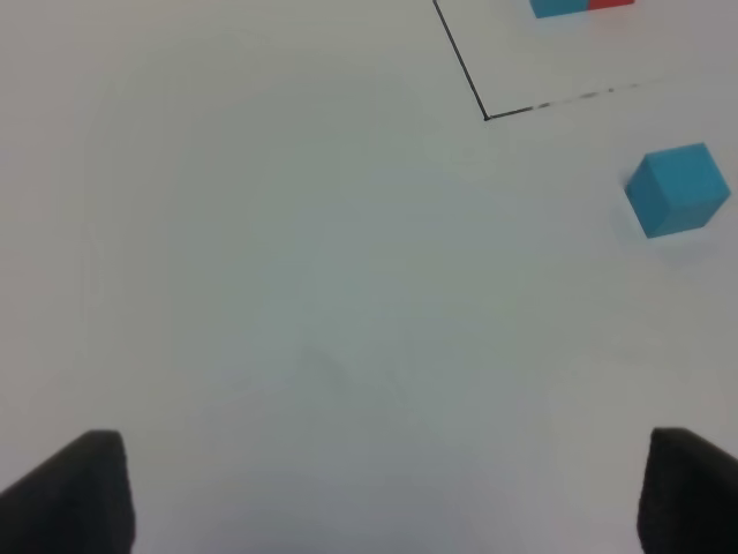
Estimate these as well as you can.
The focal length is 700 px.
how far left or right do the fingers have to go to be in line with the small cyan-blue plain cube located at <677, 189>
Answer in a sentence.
Laterally, the small cyan-blue plain cube located at <677, 189> lies away from the gripper tips by 0.175 m to the right.
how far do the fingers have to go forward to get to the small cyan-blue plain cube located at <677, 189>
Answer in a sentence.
The remaining forward travel before the fingers are even with the small cyan-blue plain cube located at <677, 189> is 0.297 m.
